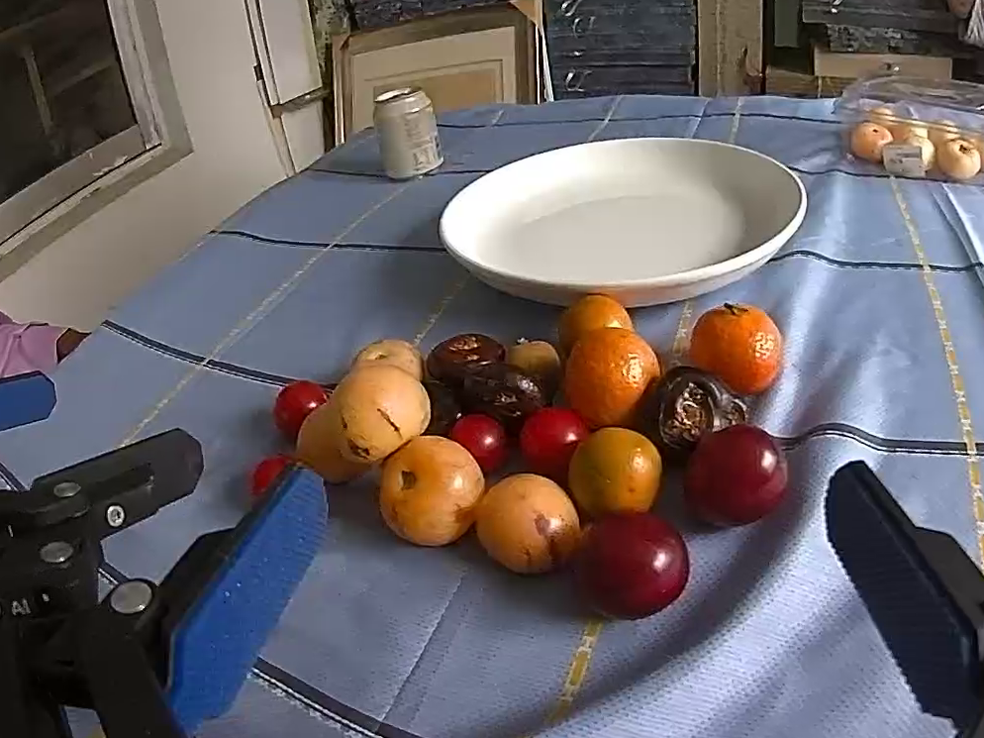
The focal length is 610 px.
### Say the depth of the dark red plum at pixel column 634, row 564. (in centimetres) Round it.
19 centimetres

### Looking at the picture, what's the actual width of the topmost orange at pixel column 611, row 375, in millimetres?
38 millimetres

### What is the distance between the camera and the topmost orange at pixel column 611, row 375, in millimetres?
259 millimetres

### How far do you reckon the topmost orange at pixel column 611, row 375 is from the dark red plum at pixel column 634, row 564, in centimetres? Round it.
9 centimetres

